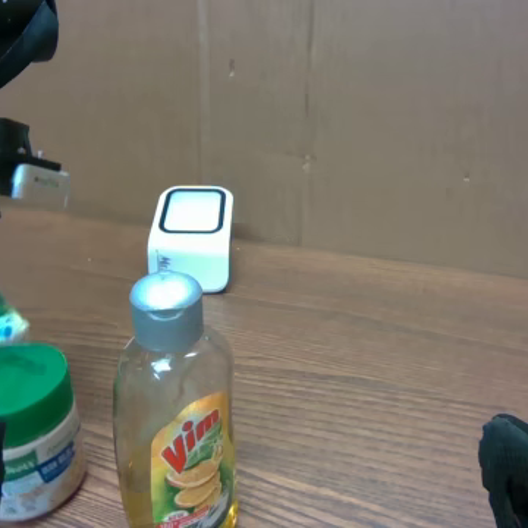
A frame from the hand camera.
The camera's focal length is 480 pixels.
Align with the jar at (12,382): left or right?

left

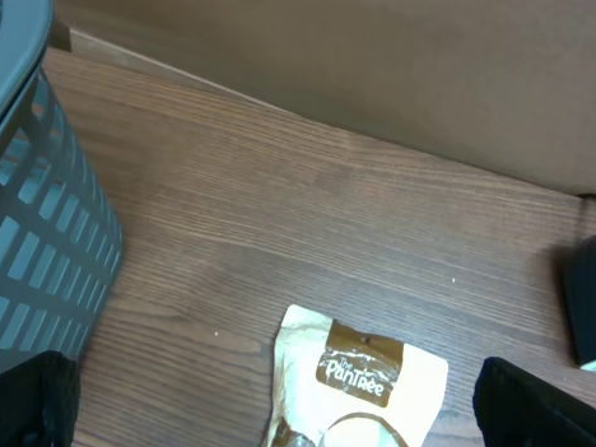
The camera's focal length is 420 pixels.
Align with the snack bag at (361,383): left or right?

right

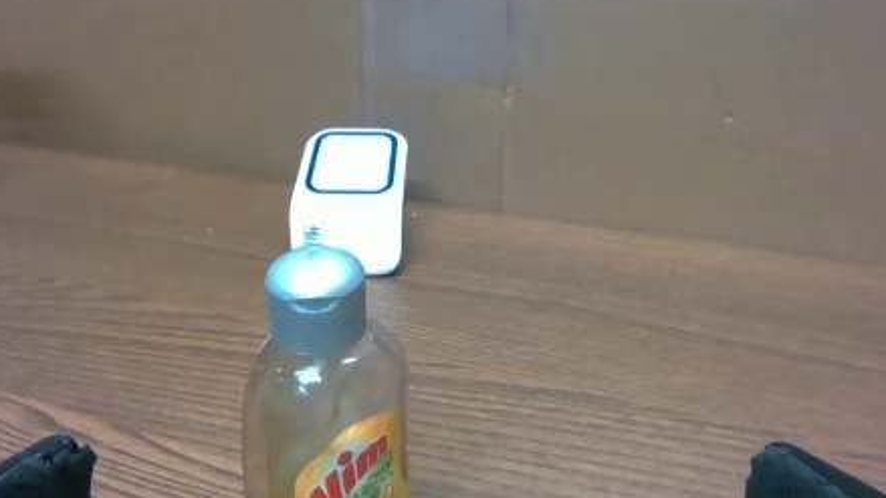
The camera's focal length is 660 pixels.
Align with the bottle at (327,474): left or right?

left

